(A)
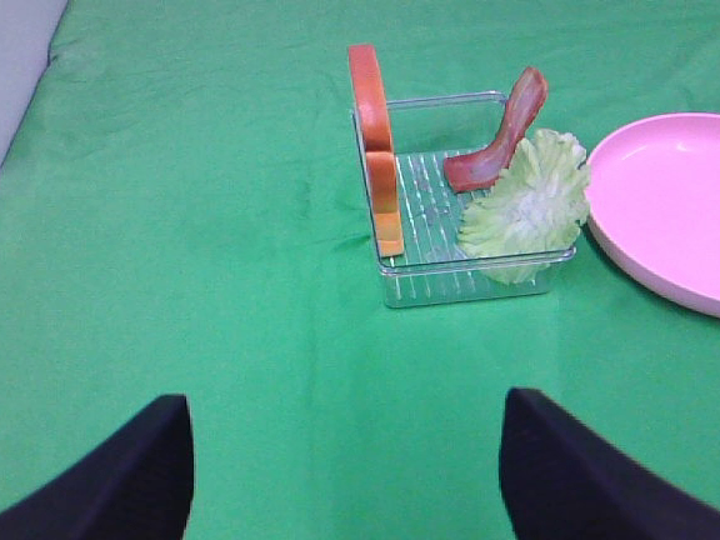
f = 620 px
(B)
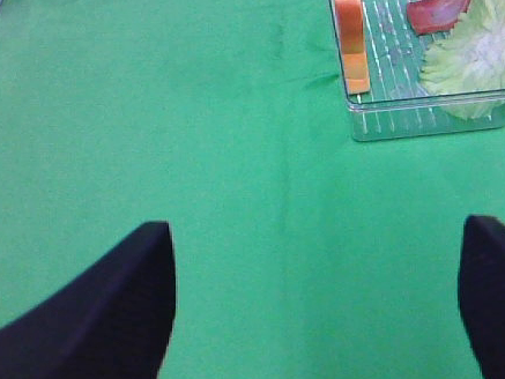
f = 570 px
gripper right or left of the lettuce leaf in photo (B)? left
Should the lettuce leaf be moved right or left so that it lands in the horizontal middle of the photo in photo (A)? left
